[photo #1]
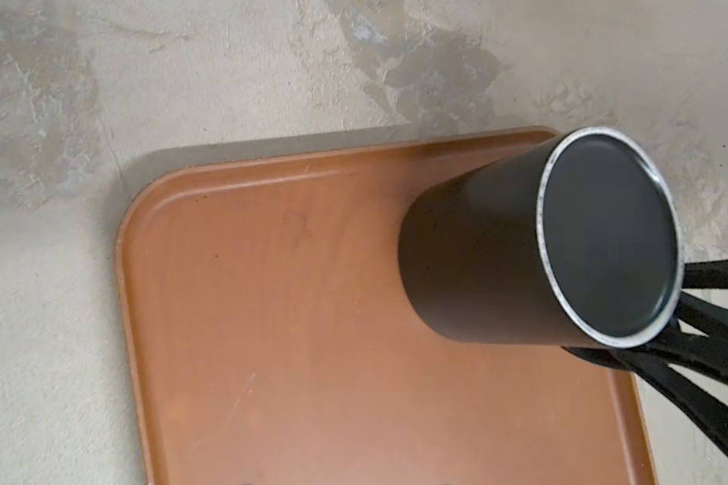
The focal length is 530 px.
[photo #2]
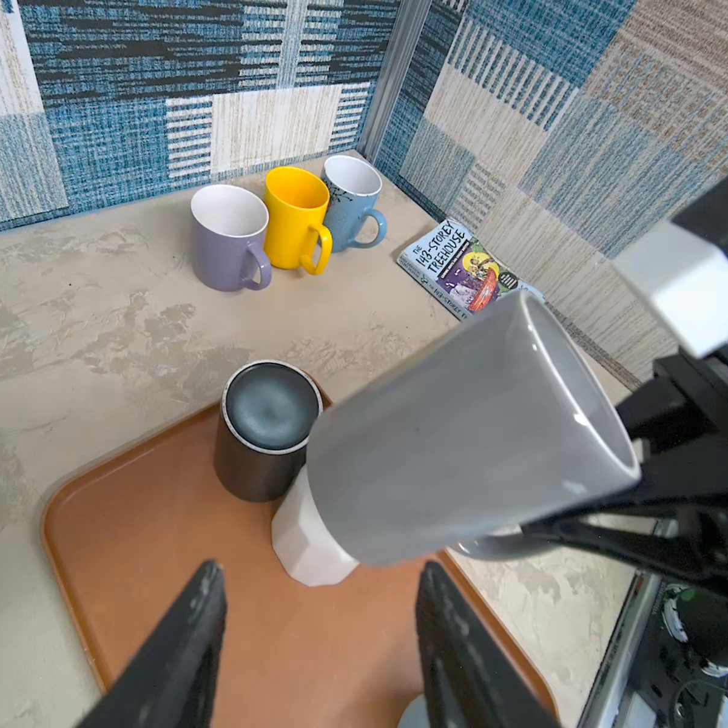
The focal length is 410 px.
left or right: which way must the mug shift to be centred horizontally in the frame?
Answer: left
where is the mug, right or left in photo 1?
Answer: right
